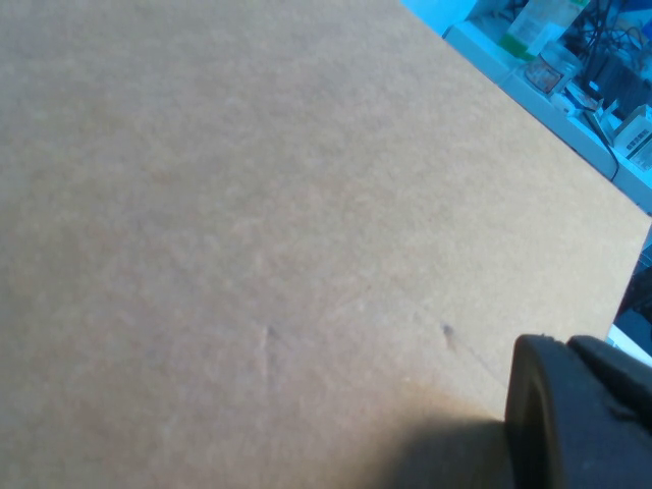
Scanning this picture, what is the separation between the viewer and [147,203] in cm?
26.2

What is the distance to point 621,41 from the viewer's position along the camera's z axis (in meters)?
1.965

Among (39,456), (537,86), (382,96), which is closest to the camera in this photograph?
(39,456)

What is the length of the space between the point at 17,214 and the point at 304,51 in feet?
0.712

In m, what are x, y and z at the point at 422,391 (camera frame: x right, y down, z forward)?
(0.040, 0.060, 0.265)

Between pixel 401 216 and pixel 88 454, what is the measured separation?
0.196 metres

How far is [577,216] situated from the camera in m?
0.406

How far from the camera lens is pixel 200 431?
213 millimetres

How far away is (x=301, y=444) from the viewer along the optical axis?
8.90 inches

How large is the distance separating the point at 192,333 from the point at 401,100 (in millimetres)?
236

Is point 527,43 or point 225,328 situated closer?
point 225,328

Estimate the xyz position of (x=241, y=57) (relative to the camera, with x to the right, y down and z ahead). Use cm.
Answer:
(-4.9, -11.1, 35.7)

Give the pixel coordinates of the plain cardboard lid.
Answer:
[255, 205]

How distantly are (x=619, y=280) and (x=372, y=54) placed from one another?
21.7cm

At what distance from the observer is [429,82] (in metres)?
0.436

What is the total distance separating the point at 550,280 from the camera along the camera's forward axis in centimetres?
35.0

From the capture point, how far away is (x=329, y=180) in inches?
12.70

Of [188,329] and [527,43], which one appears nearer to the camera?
[188,329]
